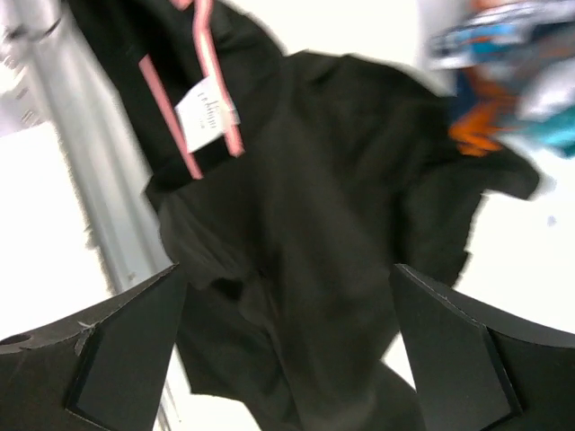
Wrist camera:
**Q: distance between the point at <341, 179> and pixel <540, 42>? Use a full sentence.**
The 3D distance between the point at <341, 179> and pixel <540, 42> comes to 188 millimeters.

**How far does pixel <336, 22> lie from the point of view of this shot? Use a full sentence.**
Along the camera's viewing axis, pixel <336, 22> is 414 millimeters out.

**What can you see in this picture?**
A crumpled black piece of fabric with pinkish-red stripes and a white tag lies on a white surface between two dark gripper fingers, with a blurry blue and orange item at the upper right.

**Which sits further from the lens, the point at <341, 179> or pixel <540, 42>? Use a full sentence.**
Between the point at <341, 179> and pixel <540, 42>, the one that lies farther from the camera is the point at <341, 179>.

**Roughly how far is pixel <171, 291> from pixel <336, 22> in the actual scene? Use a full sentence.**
The distance of pixel <171, 291> from pixel <336, 22> is about 395 millimeters.

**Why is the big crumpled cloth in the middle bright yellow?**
The crumpled cloth in the middle is actually black, not yellow.

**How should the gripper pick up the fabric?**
Pinch a raised fold and lift gently.

